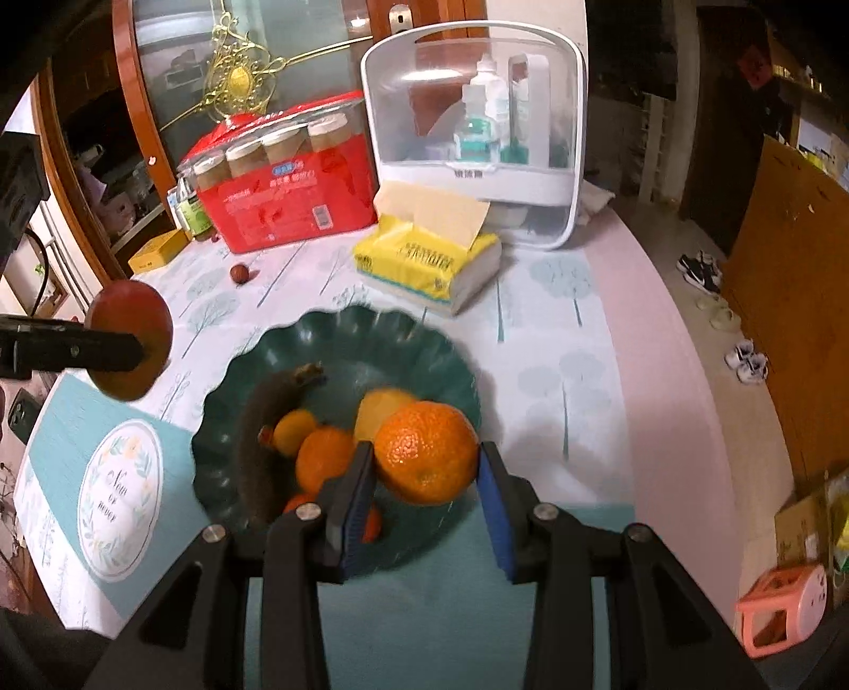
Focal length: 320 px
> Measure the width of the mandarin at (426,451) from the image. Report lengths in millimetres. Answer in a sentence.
From the image, the width of the mandarin at (426,451) is estimated at 37 millimetres.
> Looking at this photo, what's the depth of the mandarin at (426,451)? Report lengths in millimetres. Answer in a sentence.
Looking through the camera, the mandarin at (426,451) is about 107 millimetres away.
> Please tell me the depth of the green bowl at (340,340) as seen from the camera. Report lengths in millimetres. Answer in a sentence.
The distance between the lens and the green bowl at (340,340) is 296 millimetres.
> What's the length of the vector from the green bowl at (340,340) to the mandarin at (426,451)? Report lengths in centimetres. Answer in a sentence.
The distance of the green bowl at (340,340) from the mandarin at (426,451) is about 21.2 centimetres.
